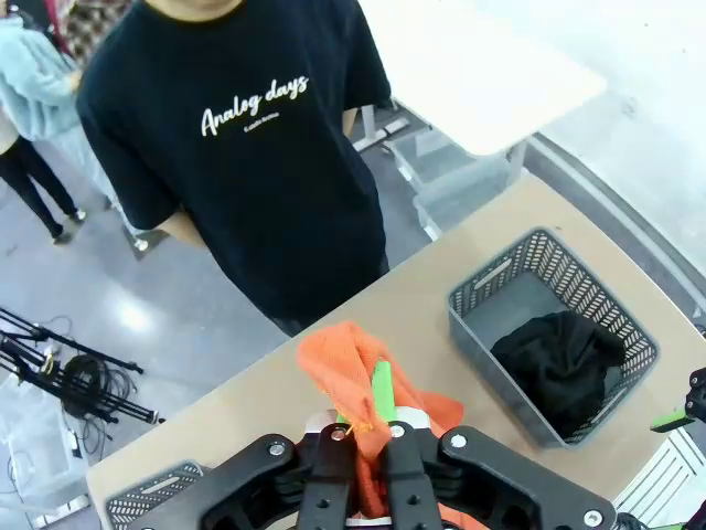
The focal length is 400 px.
camera range gap the spot at column 298, row 422 over the spot at column 610, row 307	0.112 metres
camera-to-black printed T-shirt at column 238, row 144 distance	0.480 metres
distance camera to the spot at column 73, row 283	2.129 metres
nearest pick (the spot at column 610, row 299, the spot at column 280, row 387)	the spot at column 610, row 299
